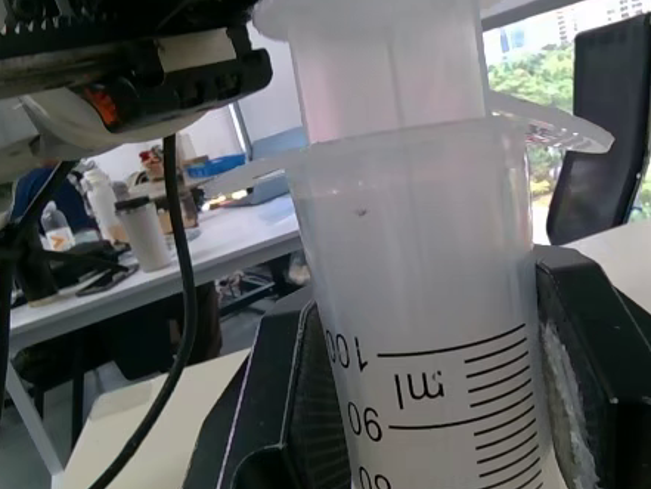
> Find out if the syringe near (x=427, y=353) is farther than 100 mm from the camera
No
